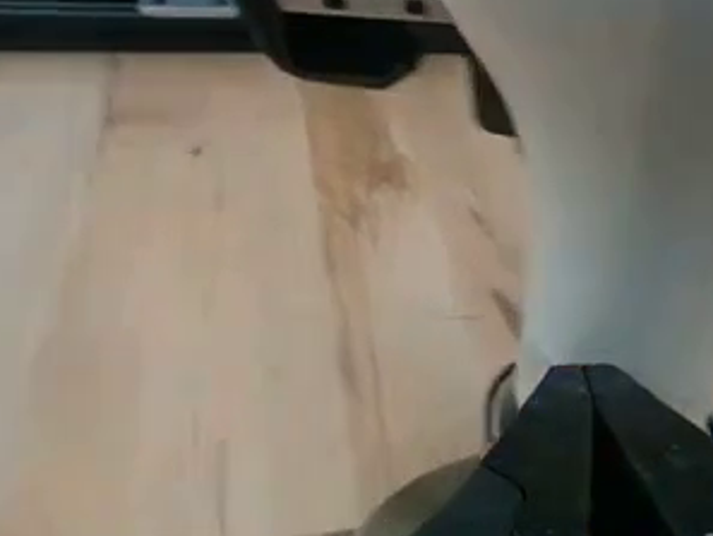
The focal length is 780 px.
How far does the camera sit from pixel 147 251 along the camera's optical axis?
304 millimetres

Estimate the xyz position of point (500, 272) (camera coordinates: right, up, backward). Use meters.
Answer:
(0.055, -0.002, -0.292)

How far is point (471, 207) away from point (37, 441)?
179 mm

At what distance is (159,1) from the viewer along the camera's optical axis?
17.67 inches

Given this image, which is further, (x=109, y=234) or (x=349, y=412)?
(x=109, y=234)

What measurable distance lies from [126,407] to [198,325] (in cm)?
3.8

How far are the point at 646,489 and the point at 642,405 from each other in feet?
0.059

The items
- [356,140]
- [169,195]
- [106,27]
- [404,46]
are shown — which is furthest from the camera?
[106,27]

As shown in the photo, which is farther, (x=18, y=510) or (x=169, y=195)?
(x=169, y=195)

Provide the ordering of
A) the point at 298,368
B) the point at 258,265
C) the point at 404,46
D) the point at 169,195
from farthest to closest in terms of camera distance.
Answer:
the point at 169,195, the point at 258,265, the point at 298,368, the point at 404,46

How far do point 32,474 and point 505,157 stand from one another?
0.233 meters

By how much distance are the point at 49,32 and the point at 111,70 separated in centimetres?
4.2

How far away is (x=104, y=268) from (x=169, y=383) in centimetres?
6.7

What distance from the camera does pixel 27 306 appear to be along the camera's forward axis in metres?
0.280

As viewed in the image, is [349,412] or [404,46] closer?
[404,46]

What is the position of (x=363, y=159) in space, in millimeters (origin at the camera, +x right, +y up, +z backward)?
(5, 49, -362)

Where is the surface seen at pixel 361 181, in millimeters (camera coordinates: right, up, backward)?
(3, 38, -346)

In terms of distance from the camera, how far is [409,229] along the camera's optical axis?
0.316 meters

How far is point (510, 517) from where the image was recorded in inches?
2.42

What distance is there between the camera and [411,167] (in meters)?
0.356

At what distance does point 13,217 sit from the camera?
0.322 meters

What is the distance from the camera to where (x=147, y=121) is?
0.388 m

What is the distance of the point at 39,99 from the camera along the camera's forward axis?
40.4 cm
